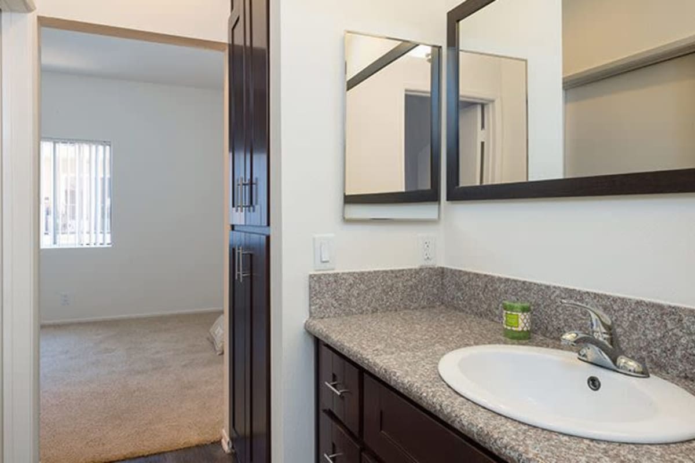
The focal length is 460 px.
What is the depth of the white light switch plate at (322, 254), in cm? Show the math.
Opposite edges: (324, 234), (324, 270)
Physical size ~ 11.7 cm
Size in pixels = 270 - 234 = 36 px
Distance = focal length * physical size / size in pixels = 460 * 11.7 / 36 = 149.5 cm
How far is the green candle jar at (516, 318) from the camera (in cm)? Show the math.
Opposite edges: (516, 301), (516, 340)
Physical size ~ 10.3 cm
Size in pixels = 340 - 301 = 39 px
Distance = focal length * physical size / size in pixels = 460 * 10.3 / 39 = 121.5 cm
